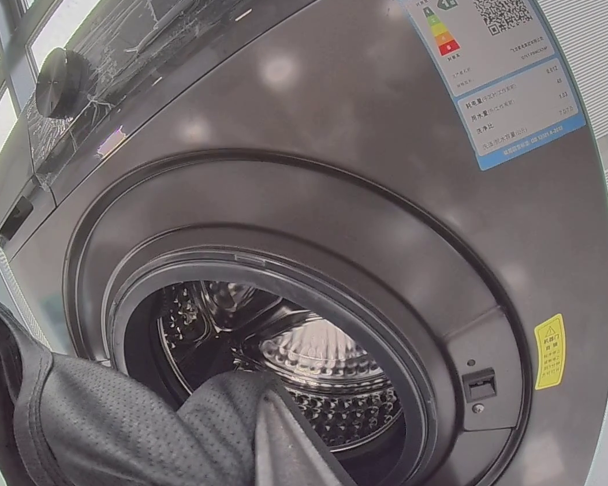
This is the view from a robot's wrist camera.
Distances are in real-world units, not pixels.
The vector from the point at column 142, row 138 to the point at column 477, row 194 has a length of 205 mm.
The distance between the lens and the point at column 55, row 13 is 905 mm.
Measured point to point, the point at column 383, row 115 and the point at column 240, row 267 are 125 mm apart.
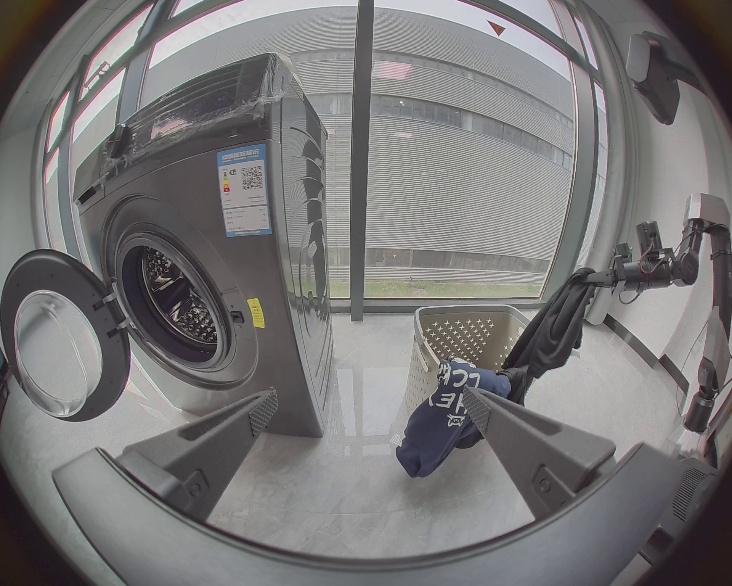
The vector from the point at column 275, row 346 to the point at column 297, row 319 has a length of 63 mm.
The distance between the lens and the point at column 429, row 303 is 1181 mm.
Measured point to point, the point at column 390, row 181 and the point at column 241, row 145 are 855 mm apart.
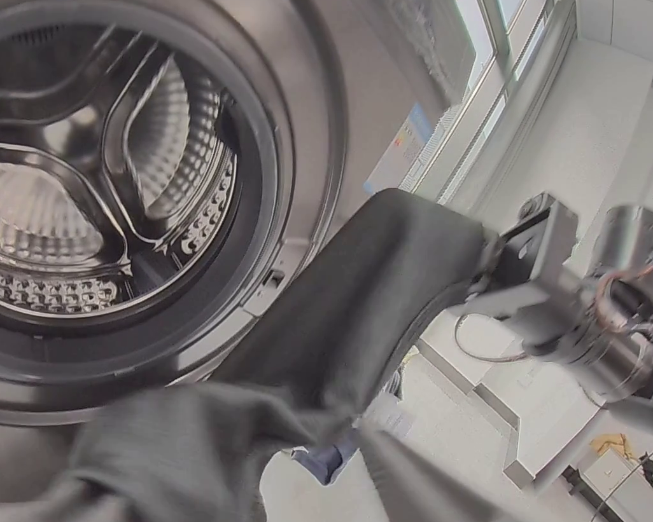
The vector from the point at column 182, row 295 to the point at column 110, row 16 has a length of 279 mm.
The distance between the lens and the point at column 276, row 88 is 238 mm.
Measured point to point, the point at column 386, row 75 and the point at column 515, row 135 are 2153 mm apart.
